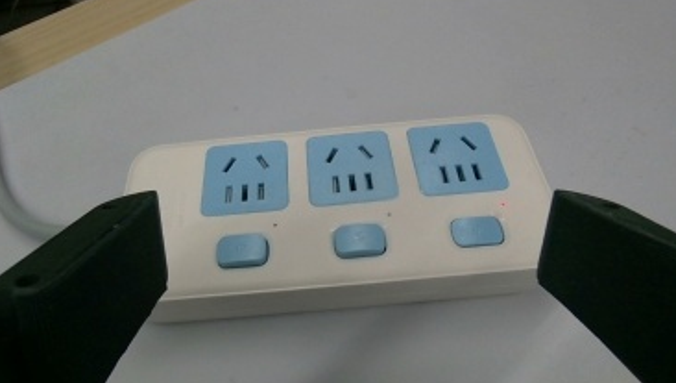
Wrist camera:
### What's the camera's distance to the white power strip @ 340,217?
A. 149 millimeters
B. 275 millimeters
A.

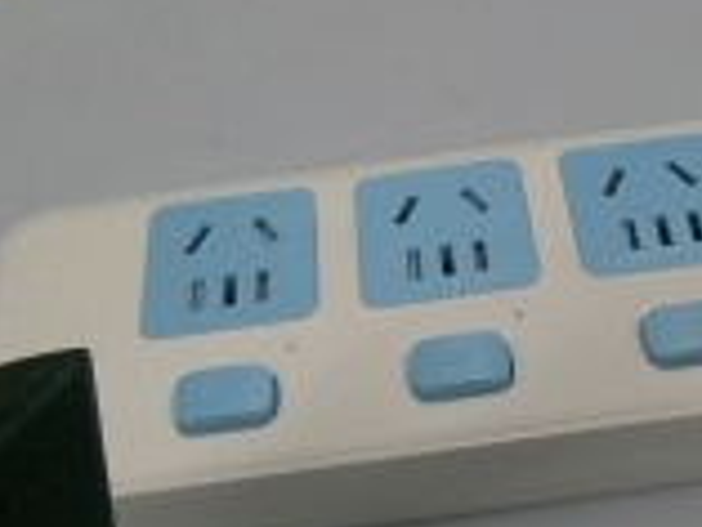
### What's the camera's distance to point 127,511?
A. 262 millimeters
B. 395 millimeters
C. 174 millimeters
C.

